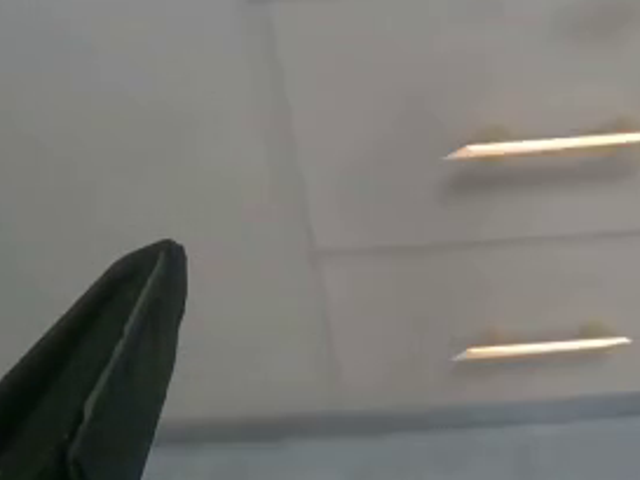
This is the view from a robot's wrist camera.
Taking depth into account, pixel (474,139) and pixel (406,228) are 100 millimeters apart.
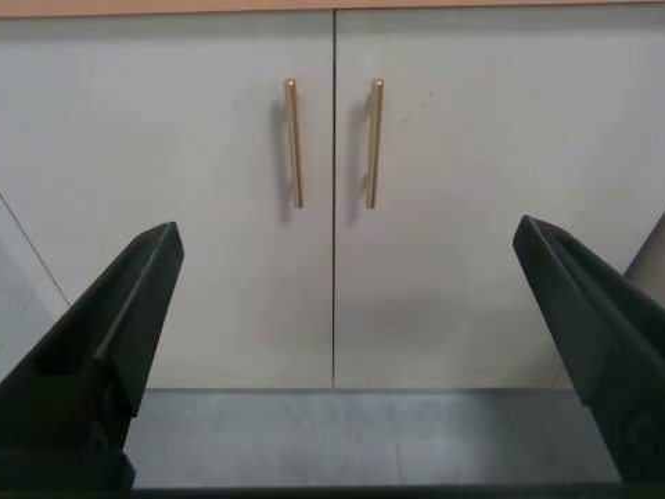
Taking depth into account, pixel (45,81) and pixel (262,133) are 199 millimeters apart.
